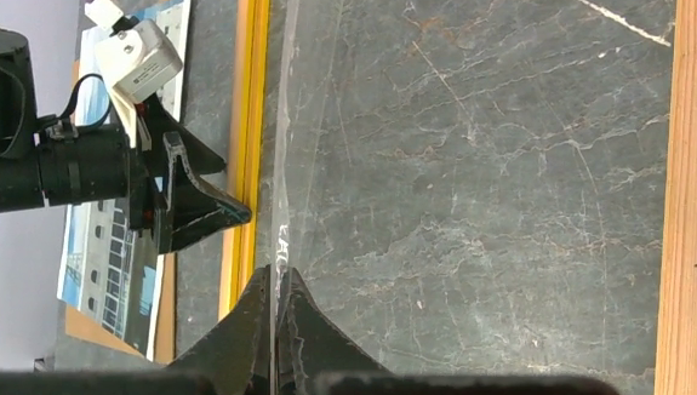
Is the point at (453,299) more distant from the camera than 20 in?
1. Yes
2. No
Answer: 2. No
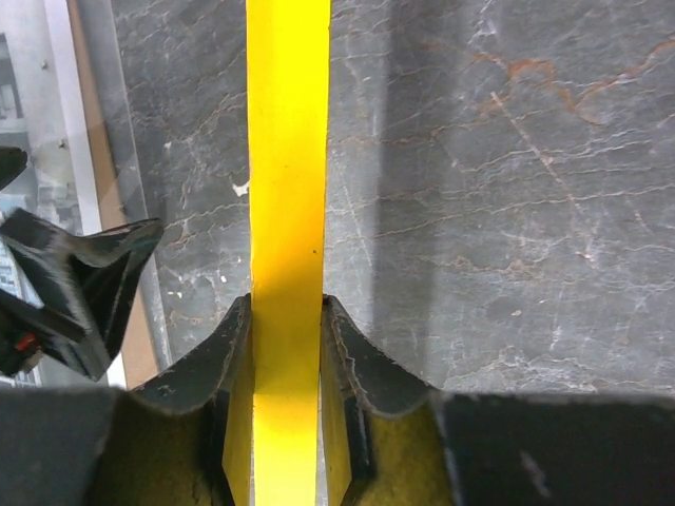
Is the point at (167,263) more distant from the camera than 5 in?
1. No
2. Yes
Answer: 2. Yes
